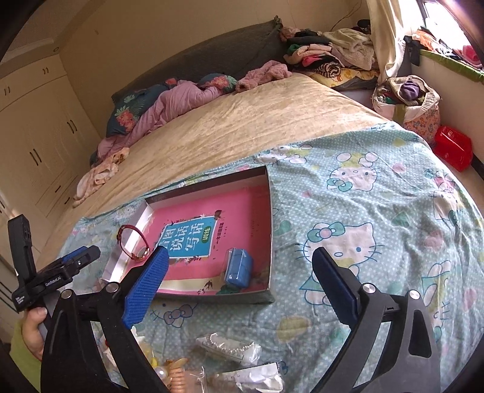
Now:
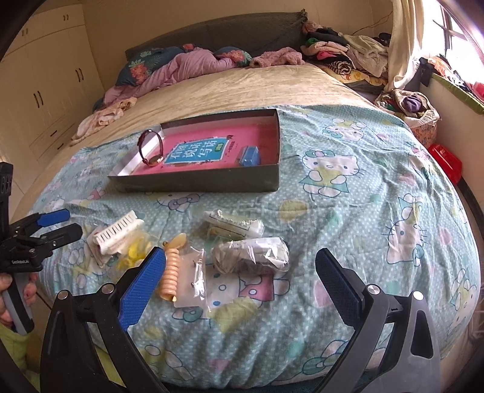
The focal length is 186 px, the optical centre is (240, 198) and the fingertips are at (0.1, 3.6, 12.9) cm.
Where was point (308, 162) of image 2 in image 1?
[310, 253]
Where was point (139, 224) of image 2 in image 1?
[141, 340]
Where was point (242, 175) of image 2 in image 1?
[231, 297]
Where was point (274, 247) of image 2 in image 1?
[268, 380]
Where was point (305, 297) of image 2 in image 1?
out of view
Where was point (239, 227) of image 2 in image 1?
[233, 357]
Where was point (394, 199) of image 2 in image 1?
[416, 282]
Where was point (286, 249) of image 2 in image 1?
[280, 380]
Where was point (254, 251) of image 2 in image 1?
[247, 386]
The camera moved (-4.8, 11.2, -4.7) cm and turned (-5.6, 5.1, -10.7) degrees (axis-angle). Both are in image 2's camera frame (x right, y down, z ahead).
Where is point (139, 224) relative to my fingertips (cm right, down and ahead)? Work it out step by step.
Match in image 1: (141, 340)
Lens distortion: too large to triangulate
Depth ≈ 21.8 cm
Right of the camera ≈ -13.2 cm
Down from the camera ≈ 3.5 cm
From the fingertips = (right, down, depth) − fingertips = (-13.2, 3.5, 21.8) − (0.1, 3.6, 12.9) = (-13.3, -0.1, 8.9) cm
Would the fingertips close on that exact spot? no
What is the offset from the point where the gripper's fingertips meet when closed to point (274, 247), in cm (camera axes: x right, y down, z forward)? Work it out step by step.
Match in image 1: (268, 380)
Lens distortion: too large to triangulate
Depth ≈ 17.3 cm
Right of the camera ≈ 3.3 cm
Down from the camera ≈ 4.7 cm
From the fingertips = (right, down, depth) − fingertips = (3.3, 4.7, 17.3) − (0.1, 3.6, 12.9) = (3.2, 1.1, 4.4) cm
Would the fingertips close on that exact spot? no
